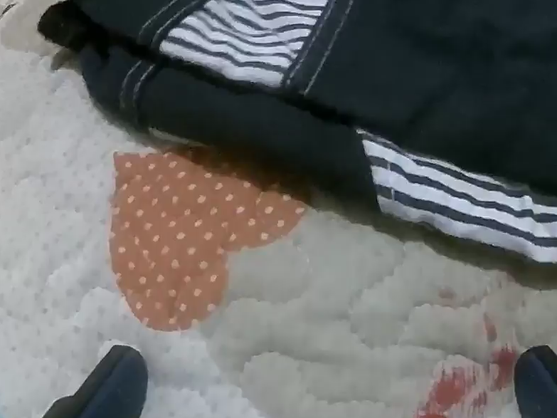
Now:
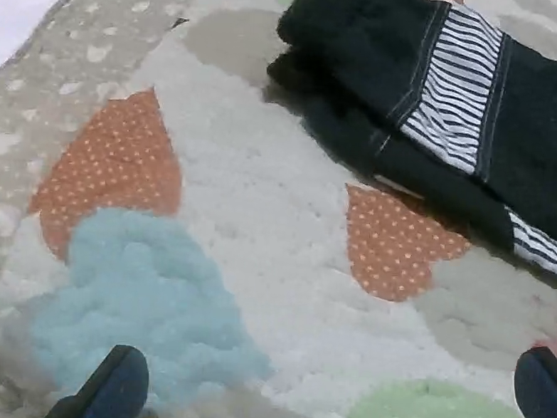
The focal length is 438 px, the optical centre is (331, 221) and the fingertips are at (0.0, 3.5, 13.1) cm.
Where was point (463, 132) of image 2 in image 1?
[292, 23]
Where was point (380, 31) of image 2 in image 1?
out of view
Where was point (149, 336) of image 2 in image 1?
out of view
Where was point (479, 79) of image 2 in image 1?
out of view
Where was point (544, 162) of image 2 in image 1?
[450, 38]
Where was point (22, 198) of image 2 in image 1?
out of view
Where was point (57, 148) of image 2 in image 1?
out of view
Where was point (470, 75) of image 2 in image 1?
out of view
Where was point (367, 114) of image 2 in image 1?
[123, 45]
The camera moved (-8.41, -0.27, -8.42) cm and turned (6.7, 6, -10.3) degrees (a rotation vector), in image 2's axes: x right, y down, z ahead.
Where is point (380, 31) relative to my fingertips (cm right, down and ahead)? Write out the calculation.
Same point in image 1: out of view, so can't triangulate
Estimated depth ≈ 21.5 cm
Right of the camera ≈ 2.6 cm
Down from the camera ≈ -10.0 cm
From the fingertips = (right, down, depth) − fingertips = (2.6, -10.0, 21.5) − (0.0, 3.5, 13.1) = (2.6, -13.5, 8.4) cm
Would the fingertips close on that exact spot? no
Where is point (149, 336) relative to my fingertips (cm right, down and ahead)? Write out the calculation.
Same point in image 1: out of view, so can't triangulate
Estimated depth ≈ 15.5 cm
Right of the camera ≈ -7.0 cm
Down from the camera ≈ 4.5 cm
From the fingertips = (right, down, depth) − fingertips = (-7.0, 4.5, 15.5) − (0.0, 3.5, 13.1) = (-7.0, 1.0, 2.4) cm
Would the fingertips close on that exact spot? no
